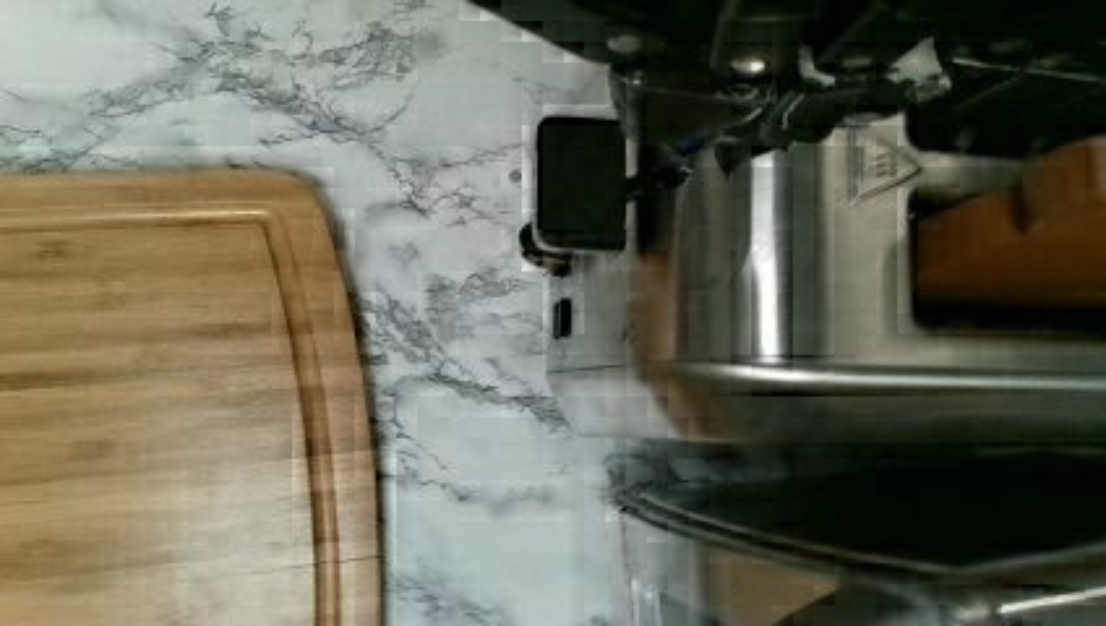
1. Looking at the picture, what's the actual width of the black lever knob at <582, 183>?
2.5 cm
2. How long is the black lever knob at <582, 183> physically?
3.8 cm
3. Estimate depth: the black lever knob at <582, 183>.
22.7 cm
